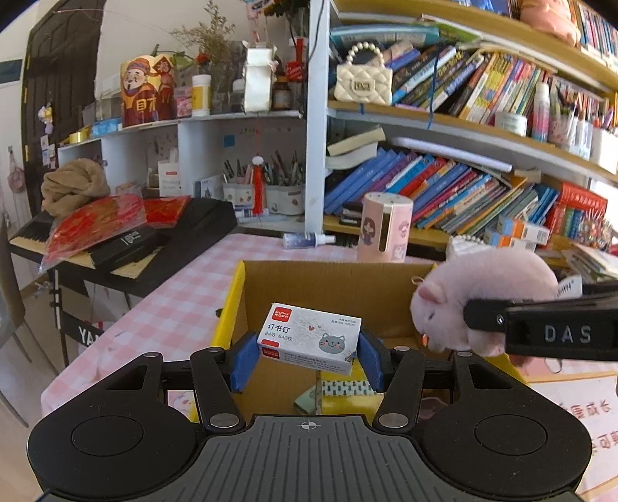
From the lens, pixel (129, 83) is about 23.9 inches away.
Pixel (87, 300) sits 38.1 inches from the camera.
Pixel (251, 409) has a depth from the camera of 10.7 inches.
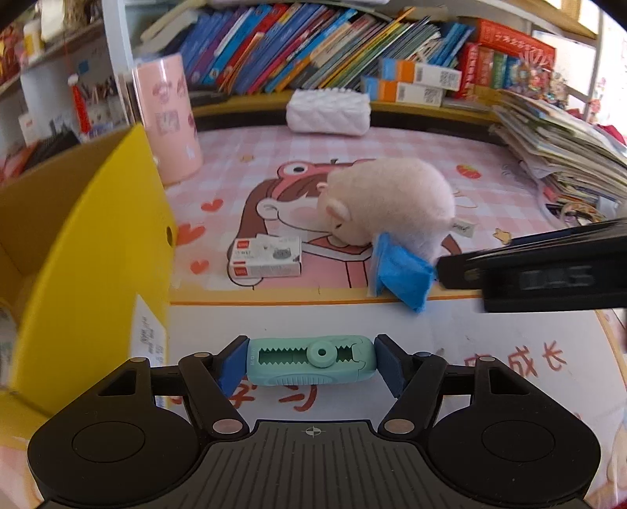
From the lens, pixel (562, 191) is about 11.6 inches away.
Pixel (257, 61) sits 17.1 inches from the camera.
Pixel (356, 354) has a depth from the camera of 5.2 inches.
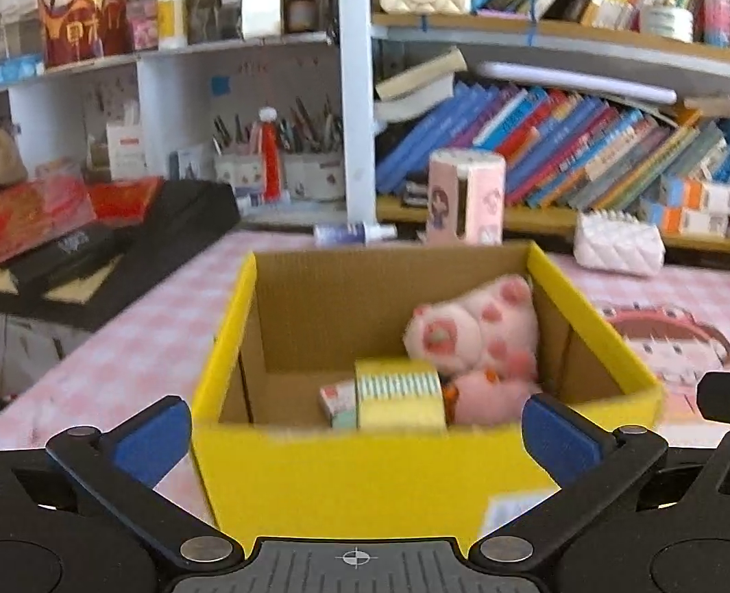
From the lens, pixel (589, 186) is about 28.9 inches away.
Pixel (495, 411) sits 13.3 inches from the camera.
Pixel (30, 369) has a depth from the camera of 46.3 inches.
